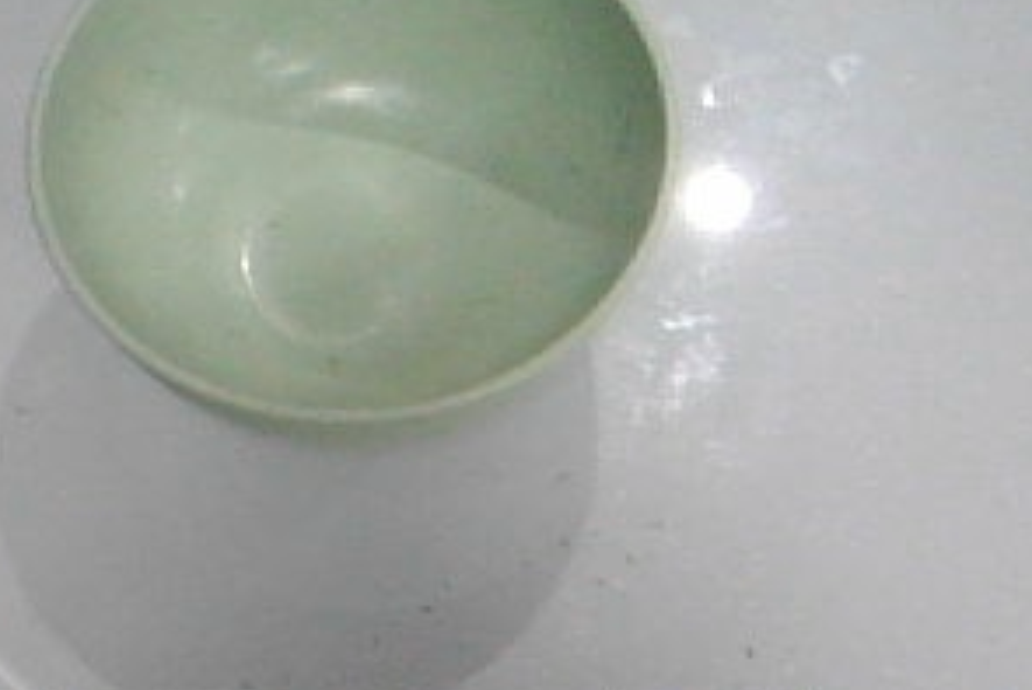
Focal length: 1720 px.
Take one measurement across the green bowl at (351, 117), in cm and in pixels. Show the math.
Physical size ≈ 13.0 cm
Edges: (33, 150), (666, 150)
Size in the image = 666 − 33 = 633 px
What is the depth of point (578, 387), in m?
0.397
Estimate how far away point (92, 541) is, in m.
0.383
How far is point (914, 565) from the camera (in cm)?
37.7
